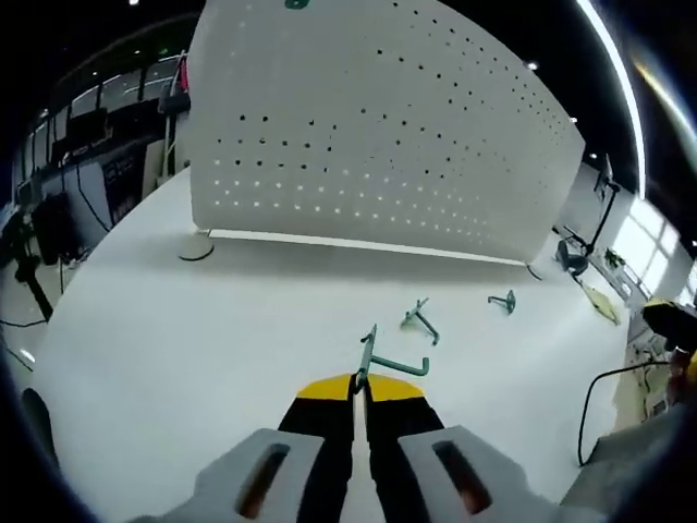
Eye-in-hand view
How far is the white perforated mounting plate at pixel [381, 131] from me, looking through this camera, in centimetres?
23.4
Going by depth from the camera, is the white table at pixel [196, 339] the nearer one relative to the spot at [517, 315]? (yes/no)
yes
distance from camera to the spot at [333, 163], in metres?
0.250
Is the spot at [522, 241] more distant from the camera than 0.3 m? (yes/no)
yes
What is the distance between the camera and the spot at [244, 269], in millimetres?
236
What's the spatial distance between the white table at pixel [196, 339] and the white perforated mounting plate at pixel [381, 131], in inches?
11.2
